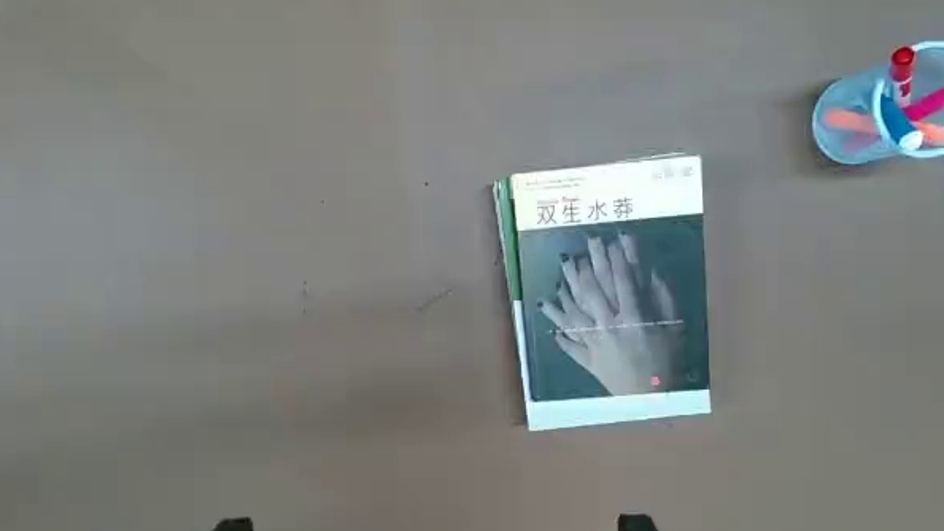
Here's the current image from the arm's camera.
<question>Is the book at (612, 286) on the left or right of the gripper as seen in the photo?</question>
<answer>Right</answer>
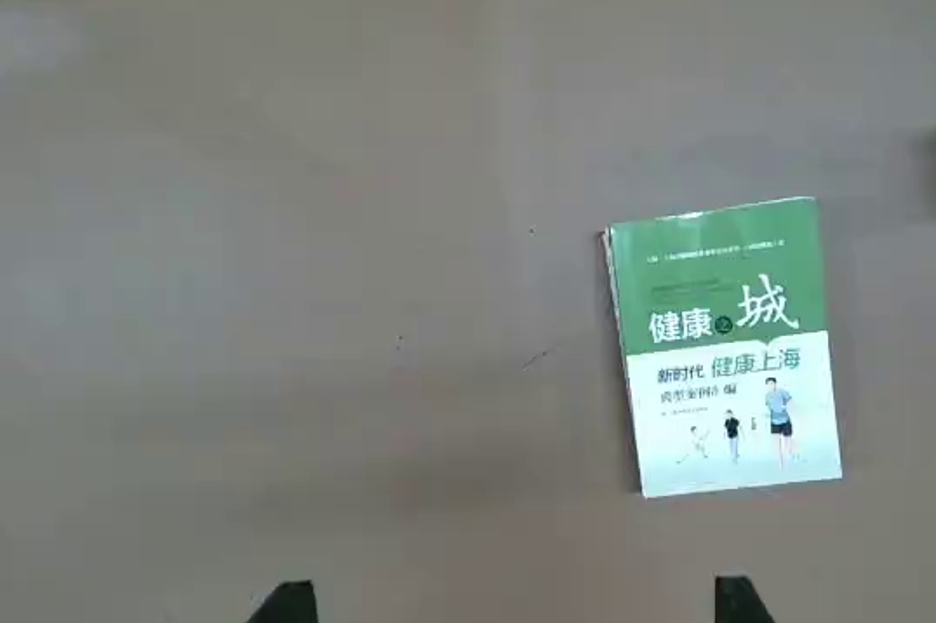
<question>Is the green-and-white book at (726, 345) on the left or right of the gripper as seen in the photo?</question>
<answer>Right</answer>
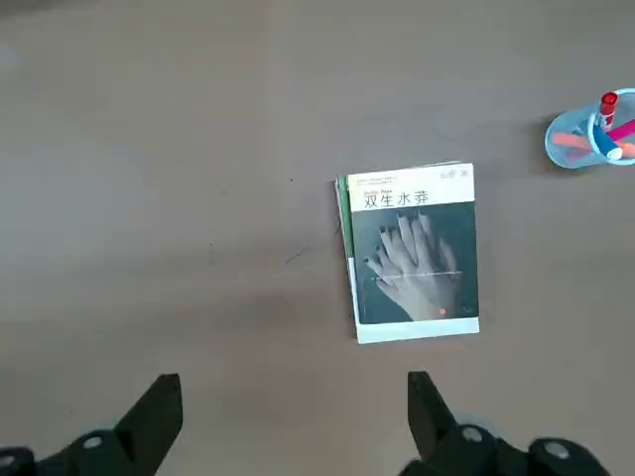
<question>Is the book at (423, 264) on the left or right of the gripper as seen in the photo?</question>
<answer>Right</answer>
